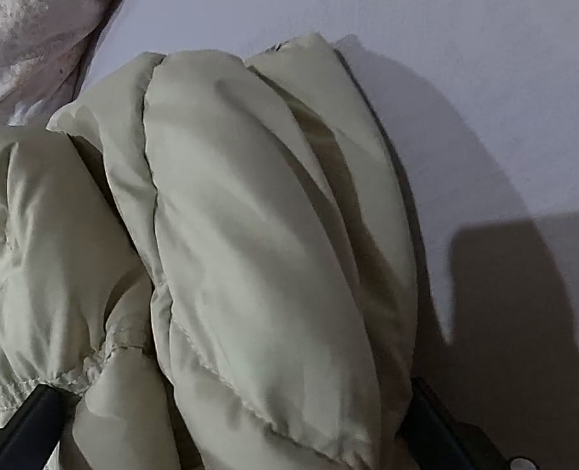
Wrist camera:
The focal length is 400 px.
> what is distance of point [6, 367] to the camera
9.3 centimetres
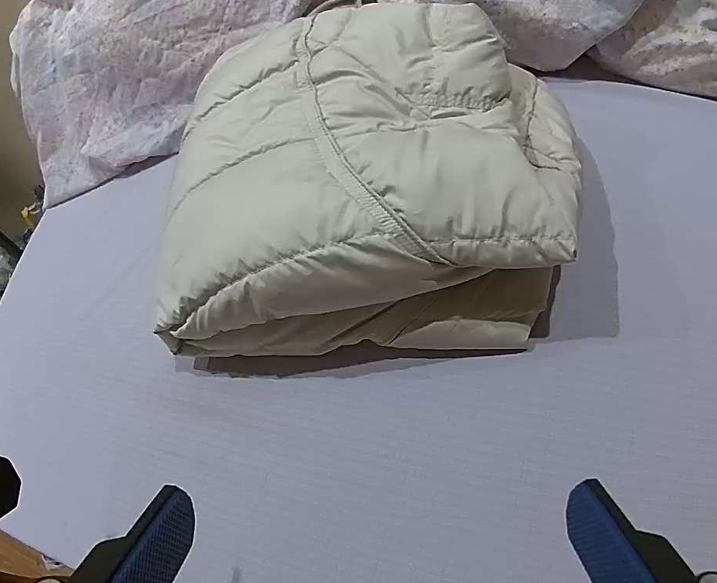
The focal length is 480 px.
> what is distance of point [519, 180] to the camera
24.2 centimetres
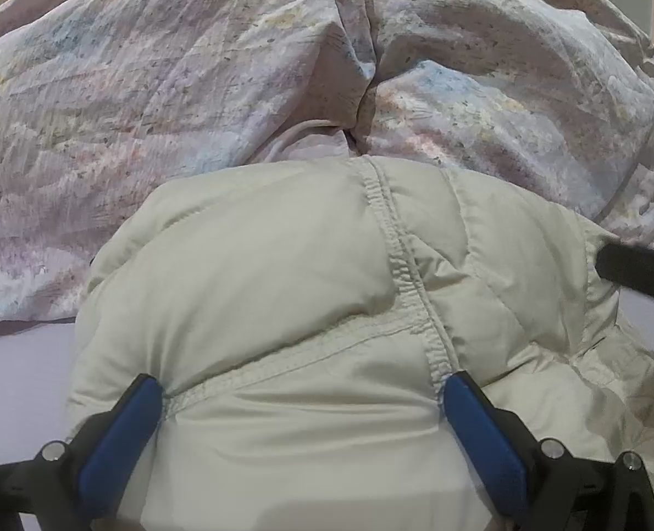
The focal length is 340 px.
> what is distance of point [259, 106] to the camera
20.4 centimetres
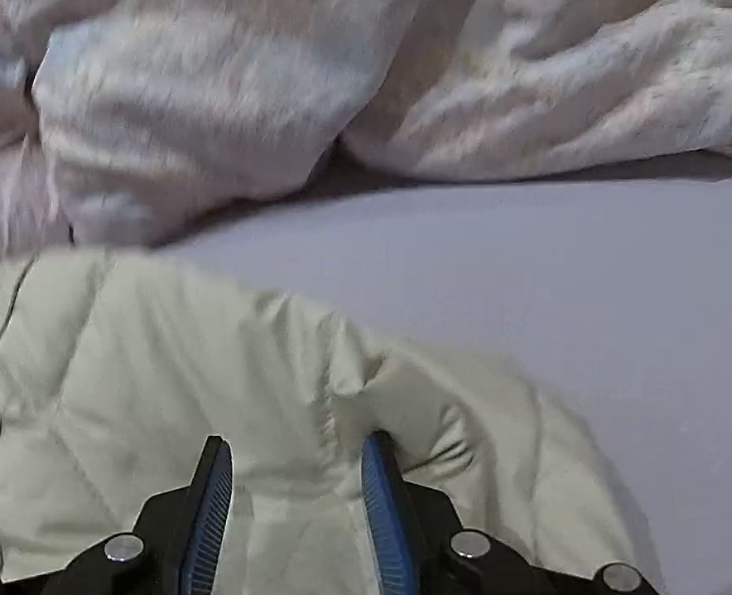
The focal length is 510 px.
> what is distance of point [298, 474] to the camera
11.5 centimetres
